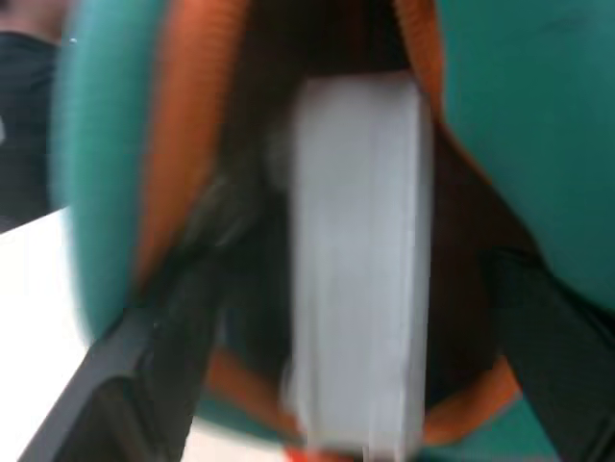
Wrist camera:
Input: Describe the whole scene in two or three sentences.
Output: A blurry close-up shows a pale, box-shaped object in front of the dark opening of what looks like a green bag or container with orange edging. Dark gripper fingers reach in from the lower left and right. A bright white surface is visible at the left, with something dark in the upper left corner.
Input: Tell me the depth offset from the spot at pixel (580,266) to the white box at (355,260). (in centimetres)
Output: 2.1
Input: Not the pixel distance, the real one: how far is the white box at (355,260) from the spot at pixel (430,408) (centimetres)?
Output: 4.9
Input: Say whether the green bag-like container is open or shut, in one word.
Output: Open
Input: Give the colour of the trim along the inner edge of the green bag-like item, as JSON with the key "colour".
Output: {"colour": "orange"}
